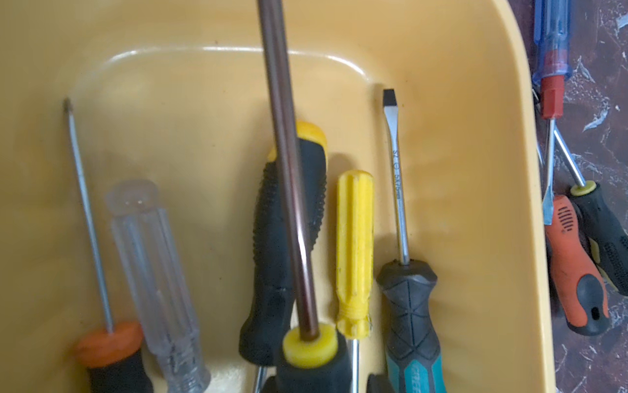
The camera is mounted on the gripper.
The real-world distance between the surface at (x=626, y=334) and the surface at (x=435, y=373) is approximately 8.8 in.
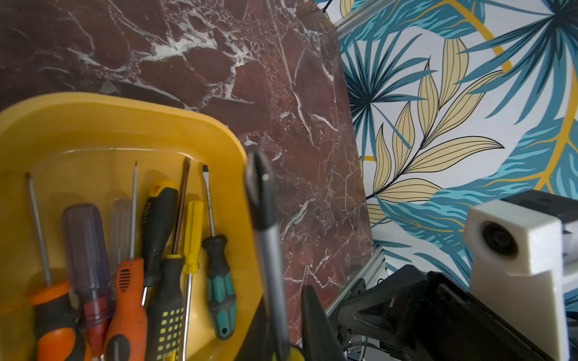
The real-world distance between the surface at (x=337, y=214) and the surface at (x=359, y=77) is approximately 19.2 in.
